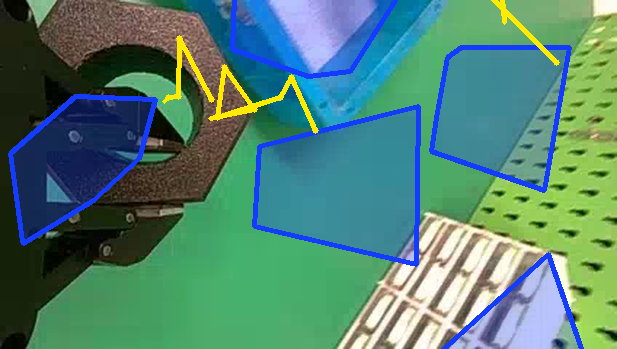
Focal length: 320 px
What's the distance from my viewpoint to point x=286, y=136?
approximately 40.0 centimetres
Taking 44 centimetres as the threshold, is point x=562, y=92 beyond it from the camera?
yes
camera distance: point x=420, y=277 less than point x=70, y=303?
no
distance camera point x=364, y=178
approximately 49.4 centimetres
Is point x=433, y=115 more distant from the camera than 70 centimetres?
no
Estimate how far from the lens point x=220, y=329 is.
approximately 39.5 centimetres
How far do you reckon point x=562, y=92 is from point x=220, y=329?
approximately 94.3 centimetres
